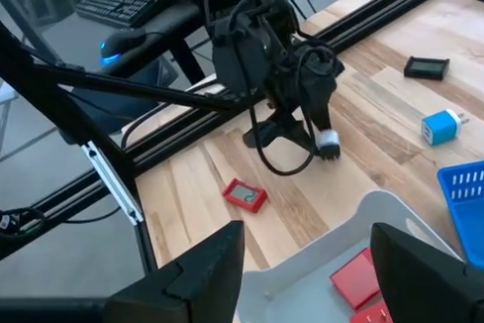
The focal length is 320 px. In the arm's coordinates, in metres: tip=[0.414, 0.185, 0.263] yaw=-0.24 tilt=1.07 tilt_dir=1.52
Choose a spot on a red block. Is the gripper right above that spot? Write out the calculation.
Red block: at (353, 278)
Going straight down, the gripper lands: below the image
Error right in the image ≈ -0.011 m
Error up in the image ≈ 0.081 m
Image right, in the arm's axes = (cos(yaw), sin(yaw)) = (cos(-0.24), sin(-0.24)) = (0.971, -0.238)
Image up, in the arm's axes = (-sin(yaw), cos(yaw)) = (0.238, 0.971)
Move = error right * image right + error up * image up = -0.011 * (0.971, -0.238) + 0.081 * (0.238, 0.971) = (0.009, 0.081) m
Goal = tip + move = (0.414, 0.185) + (0.009, 0.081) = (0.423, 0.266) m
Length of the move = sqrt(0.009^2 + 0.081^2) = 0.081 m
Lined up (within 0.02 m)? 0.081 >= 0.02, so no
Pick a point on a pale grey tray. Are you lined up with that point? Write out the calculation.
Pale grey tray: at (294, 312)
Going straight down, the gripper lands: below the image
Error right in the image ≈ -0.084 m
Error up in the image ≈ 0.058 m
Image right, in the arm's axes = (cos(yaw), sin(yaw)) = (cos(-0.24), sin(-0.24)) = (0.971, -0.238)
Image up, in the arm's axes = (-sin(yaw), cos(yaw)) = (0.238, 0.971)
Move = error right * image right + error up * image up = -0.084 * (0.971, -0.238) + 0.058 * (0.238, 0.971) = (-0.068, 0.076) m
Goal = tip + move = (0.414, 0.185) + (-0.068, 0.076) = (0.346, 0.261) m
Length of the move = sqrt((-0.068)^2 + 0.076^2) = 0.102 m
Lined up (within 0.02 m)? 0.102 >= 0.02, so no
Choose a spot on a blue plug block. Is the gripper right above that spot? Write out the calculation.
Blue plug block: at (441, 124)
Going straight down, the gripper lands: below the image
Error right in the image ≈ 0.135 m
Error up in the image ≈ 0.271 m
Image right, in the arm's axes = (cos(yaw), sin(yaw)) = (cos(-0.24), sin(-0.24)) = (0.971, -0.238)
Image up, in the arm's axes = (-sin(yaw), cos(yaw)) = (0.238, 0.971)
Move = error right * image right + error up * image up = 0.135 * (0.971, -0.238) + 0.271 * (0.238, 0.971) = (0.196, 0.231) m
Goal = tip + move = (0.414, 0.185) + (0.196, 0.231) = (0.610, 0.416) m
Length of the move = sqrt(0.196^2 + 0.231^2) = 0.303 m
Lined up (within 0.02 m)? 0.303 >= 0.02, so no
